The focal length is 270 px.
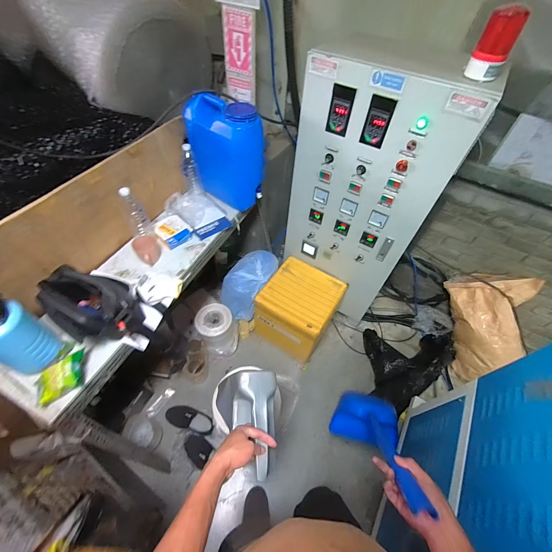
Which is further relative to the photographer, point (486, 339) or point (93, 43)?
point (486, 339)

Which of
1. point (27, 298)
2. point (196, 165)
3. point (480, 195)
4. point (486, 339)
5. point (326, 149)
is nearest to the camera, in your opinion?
point (27, 298)

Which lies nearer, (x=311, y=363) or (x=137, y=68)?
(x=137, y=68)

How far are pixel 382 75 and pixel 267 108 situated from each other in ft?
2.700

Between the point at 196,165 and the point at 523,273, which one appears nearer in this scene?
the point at 196,165

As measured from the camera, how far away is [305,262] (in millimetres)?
1626

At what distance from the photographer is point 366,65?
2.775ft

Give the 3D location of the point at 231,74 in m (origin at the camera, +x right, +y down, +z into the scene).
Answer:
(-0.200, -0.906, 1.207)

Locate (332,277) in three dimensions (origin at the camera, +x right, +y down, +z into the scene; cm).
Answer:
(33.1, 0.7, 156.0)

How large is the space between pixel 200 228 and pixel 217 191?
240 millimetres

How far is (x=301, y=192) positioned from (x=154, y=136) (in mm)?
664

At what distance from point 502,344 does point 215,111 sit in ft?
6.182

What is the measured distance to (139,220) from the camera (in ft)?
3.338

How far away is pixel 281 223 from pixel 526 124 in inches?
50.07

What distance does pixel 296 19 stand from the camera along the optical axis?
4.511 ft

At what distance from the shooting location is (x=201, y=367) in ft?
5.050

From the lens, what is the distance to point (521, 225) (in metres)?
1.363

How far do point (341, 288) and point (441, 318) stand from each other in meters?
0.950

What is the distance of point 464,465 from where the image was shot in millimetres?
807

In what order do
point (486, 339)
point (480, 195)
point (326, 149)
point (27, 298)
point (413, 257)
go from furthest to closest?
point (413, 257), point (486, 339), point (480, 195), point (326, 149), point (27, 298)

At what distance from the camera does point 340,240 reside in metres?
1.378

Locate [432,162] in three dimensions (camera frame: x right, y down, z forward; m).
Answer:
(0.532, -0.387, 0.915)

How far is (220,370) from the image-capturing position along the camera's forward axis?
1.609 metres
